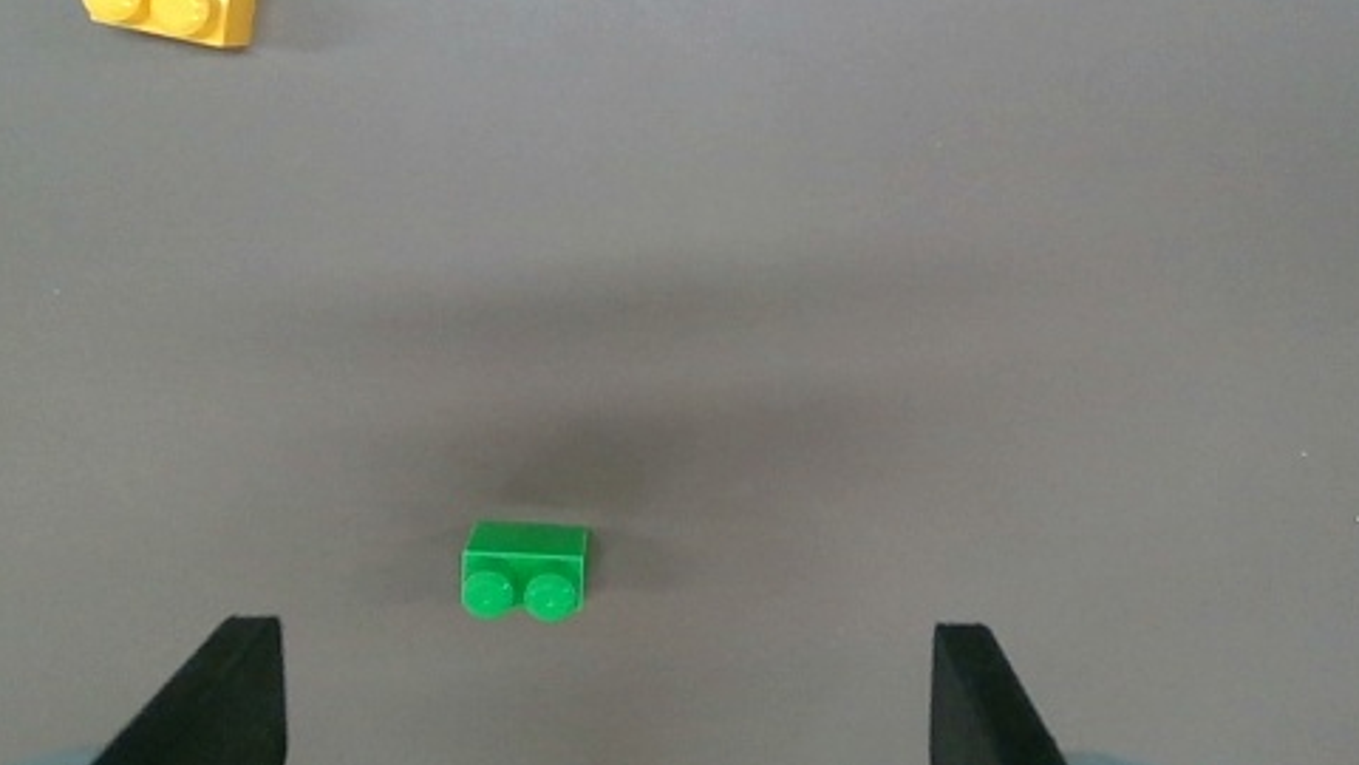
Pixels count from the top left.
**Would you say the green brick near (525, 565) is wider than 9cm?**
no

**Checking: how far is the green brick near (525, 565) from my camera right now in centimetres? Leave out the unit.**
56.4

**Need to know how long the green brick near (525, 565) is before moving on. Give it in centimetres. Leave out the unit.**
6.2

